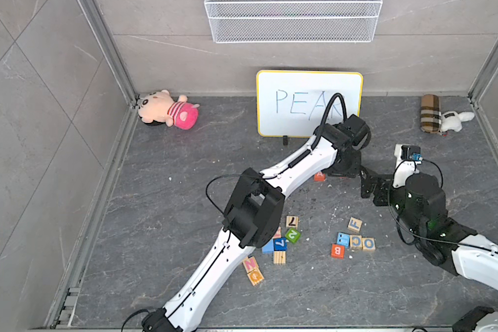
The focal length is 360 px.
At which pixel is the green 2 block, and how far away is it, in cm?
(292, 235), 90.6 cm
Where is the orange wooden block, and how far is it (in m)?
(255, 276), 0.842 m
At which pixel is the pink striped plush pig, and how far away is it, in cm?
(158, 106), 110.9 cm
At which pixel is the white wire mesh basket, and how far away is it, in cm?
(234, 15), 95.5 cm
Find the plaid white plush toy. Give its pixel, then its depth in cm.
(433, 120), 111.9 cm
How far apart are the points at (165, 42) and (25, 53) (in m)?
0.402
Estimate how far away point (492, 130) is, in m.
1.206
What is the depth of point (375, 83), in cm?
123.2
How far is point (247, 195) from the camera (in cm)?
65.6
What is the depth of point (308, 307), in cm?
81.1
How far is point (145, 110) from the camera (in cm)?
109.5
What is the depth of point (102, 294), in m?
0.833
